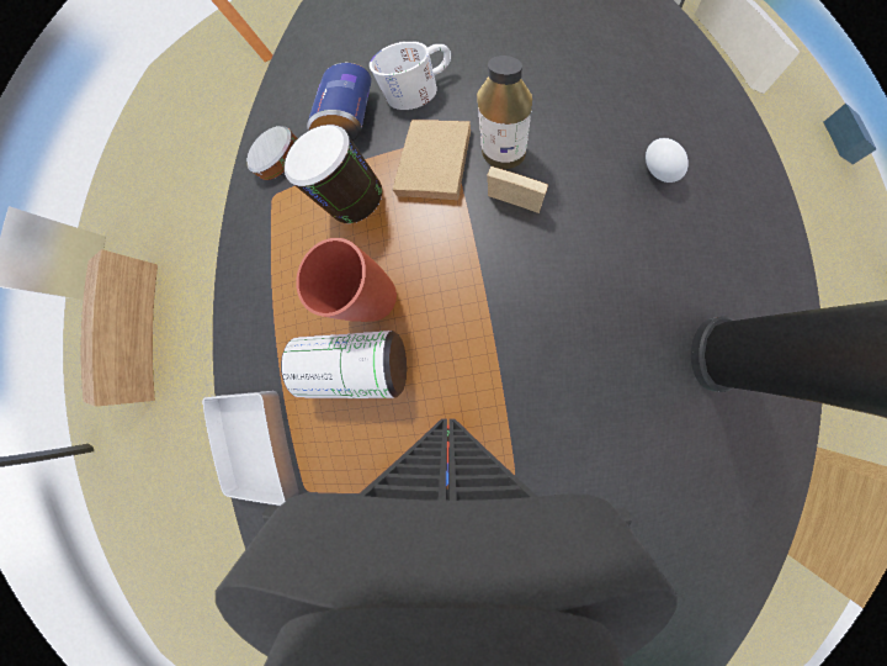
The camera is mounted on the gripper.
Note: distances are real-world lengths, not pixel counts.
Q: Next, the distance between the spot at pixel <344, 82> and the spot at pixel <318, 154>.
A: 6.5 in
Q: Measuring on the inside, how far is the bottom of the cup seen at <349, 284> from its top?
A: 3.9 in
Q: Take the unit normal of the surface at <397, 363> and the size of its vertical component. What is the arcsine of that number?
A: 0°
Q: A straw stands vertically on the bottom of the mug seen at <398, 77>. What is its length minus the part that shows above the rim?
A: 2.6 in
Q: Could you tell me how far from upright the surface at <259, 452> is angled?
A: 90°
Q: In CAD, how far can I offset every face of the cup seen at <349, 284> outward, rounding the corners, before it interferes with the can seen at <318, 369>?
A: 0.5 in
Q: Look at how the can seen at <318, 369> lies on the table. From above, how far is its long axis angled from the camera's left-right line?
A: 3°
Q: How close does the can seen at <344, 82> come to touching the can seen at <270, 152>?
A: 1.6 in
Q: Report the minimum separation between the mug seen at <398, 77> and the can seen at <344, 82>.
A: 0.6 in
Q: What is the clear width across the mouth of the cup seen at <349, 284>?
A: 2.4 in
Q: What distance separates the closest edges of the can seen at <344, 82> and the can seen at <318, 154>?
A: 2.2 in
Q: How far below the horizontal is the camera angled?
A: 81°
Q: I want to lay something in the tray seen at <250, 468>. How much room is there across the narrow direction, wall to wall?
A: 4.9 in
